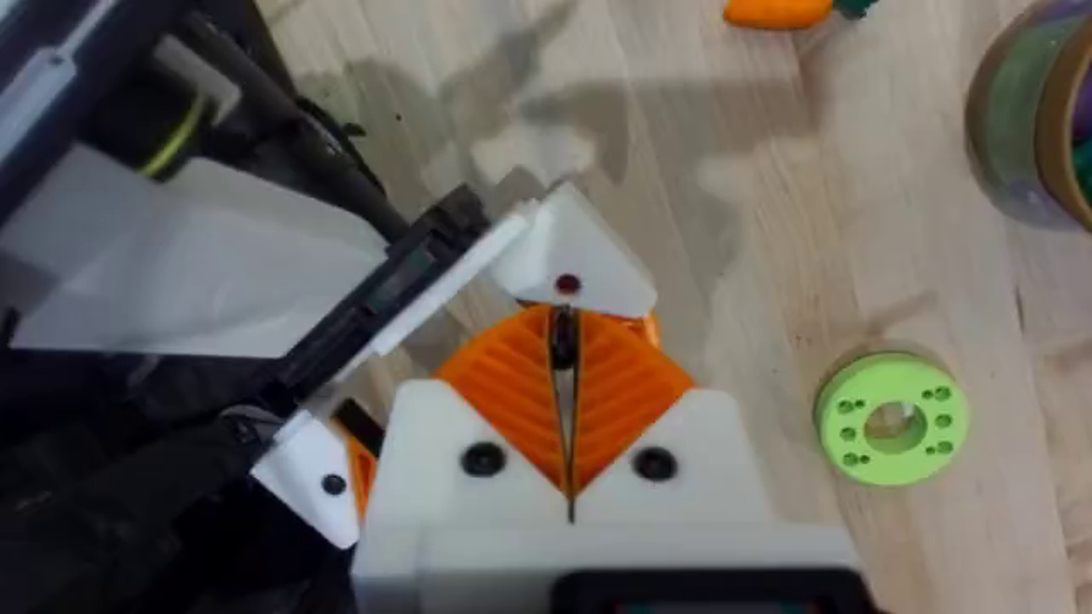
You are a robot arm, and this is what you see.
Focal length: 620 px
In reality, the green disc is 9 cm wide.
